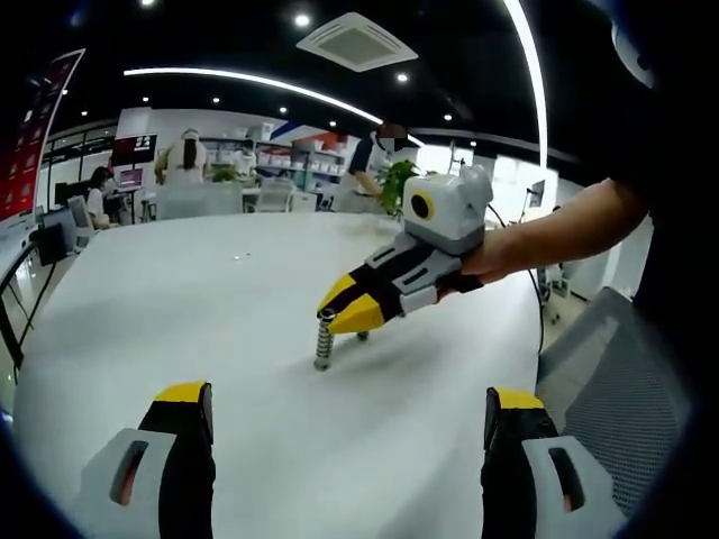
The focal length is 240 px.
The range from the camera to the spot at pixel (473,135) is 396 centimetres.
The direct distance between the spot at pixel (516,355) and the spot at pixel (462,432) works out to 19 centimetres.
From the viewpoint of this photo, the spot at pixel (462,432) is 17 centimetres away.
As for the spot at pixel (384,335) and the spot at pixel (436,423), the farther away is the spot at pixel (384,335).
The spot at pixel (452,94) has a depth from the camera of 288 centimetres.
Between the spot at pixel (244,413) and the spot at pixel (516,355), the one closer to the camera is the spot at pixel (244,413).
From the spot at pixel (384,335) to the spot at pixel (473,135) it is 541 centimetres.
